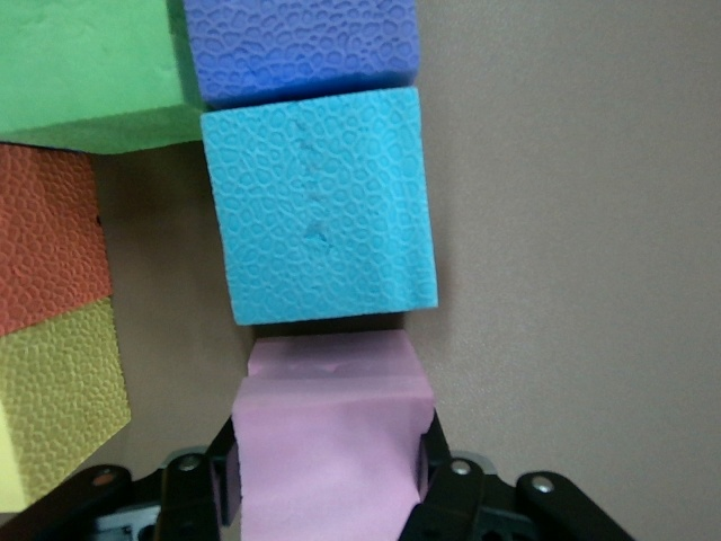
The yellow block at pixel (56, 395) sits 15.6 cm from the camera.
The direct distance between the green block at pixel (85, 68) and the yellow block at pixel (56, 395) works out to 11.3 cm.
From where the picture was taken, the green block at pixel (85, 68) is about 11.5 cm away.
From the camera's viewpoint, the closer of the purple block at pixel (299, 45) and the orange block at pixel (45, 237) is the purple block.
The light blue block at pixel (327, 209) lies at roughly 11.9 cm from the camera.
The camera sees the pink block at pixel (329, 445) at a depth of 13.0 cm.
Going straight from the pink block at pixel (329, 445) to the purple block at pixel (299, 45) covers 11.2 cm.
